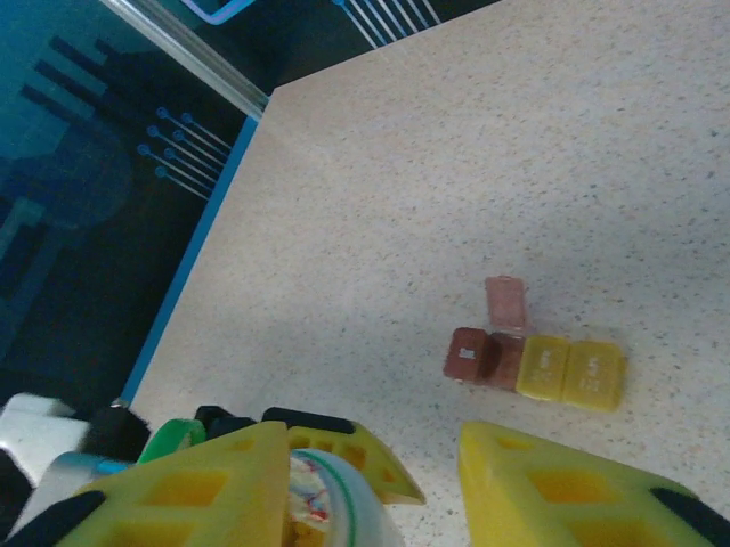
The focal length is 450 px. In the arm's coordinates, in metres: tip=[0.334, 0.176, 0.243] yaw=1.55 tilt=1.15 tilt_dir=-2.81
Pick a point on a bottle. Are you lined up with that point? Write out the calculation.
Bottle: at (333, 507)
Going straight down, the gripper lands at: (631, 516)
Error right in the picture ≈ -0.026 m
Error up in the picture ≈ -0.010 m (as if seen from straight overhead; perspective puts the point's pixel above the landing spot)
Picture right, in the arm's axes = (cos(yaw), sin(yaw)) = (cos(1.55), sin(1.55)) = (0.021, 1.000)
Picture up, in the arm's axes = (-sin(yaw), cos(yaw)) = (-1.000, 0.021)
Move = error right * picture right + error up * picture up = -0.026 * (0.021, 1.000) + (-0.010) * (-1.000, 0.021) = (0.009, -0.026) m
New position = tip + move = (0.334, 0.176) + (0.009, -0.026) = (0.343, 0.150) m
Length of the move = sqrt(0.009^2 + (-0.026)^2) = 0.028 m
Lined up (within 0.02 m)? 0.028 >= 0.02, so no
